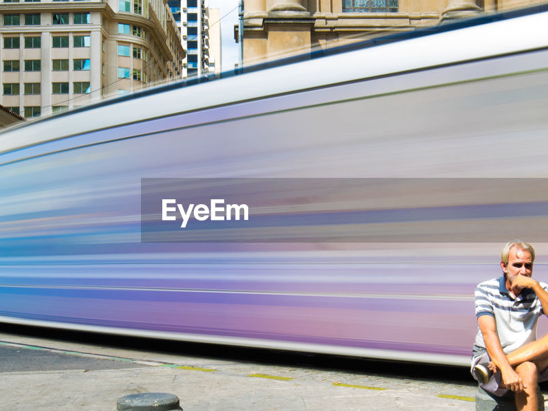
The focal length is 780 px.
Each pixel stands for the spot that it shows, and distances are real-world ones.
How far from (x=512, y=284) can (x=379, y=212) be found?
8.65 feet

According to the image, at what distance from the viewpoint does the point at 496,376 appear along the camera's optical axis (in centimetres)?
432

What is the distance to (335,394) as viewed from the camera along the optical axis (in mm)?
6480

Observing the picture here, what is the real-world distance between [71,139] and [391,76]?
180 inches

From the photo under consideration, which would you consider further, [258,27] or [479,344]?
[258,27]

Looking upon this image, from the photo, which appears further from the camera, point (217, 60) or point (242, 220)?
point (217, 60)

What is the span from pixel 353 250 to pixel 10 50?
236 feet

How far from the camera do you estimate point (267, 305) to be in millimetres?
7623

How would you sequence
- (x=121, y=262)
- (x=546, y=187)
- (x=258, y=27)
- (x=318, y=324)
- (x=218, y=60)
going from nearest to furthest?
1. (x=546, y=187)
2. (x=318, y=324)
3. (x=121, y=262)
4. (x=258, y=27)
5. (x=218, y=60)

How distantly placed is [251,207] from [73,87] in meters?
68.1

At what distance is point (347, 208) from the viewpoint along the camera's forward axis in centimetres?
711

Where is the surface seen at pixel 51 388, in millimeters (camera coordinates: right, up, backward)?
(-1999, -1650, -6968)

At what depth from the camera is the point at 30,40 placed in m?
72.6

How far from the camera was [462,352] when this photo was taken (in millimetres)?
6358

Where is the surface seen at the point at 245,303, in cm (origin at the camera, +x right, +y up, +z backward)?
(-28, -98, -778)

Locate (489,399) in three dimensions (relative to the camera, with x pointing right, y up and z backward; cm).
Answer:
(126, -113, -452)

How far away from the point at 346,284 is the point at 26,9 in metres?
71.1

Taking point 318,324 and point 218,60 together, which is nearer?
point 318,324

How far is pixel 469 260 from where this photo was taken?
6.35m

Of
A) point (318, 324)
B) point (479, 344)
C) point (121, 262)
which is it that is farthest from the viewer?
point (121, 262)

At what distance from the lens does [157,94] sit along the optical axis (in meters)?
8.95

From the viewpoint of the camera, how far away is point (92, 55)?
72624 mm

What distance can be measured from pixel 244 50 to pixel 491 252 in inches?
743
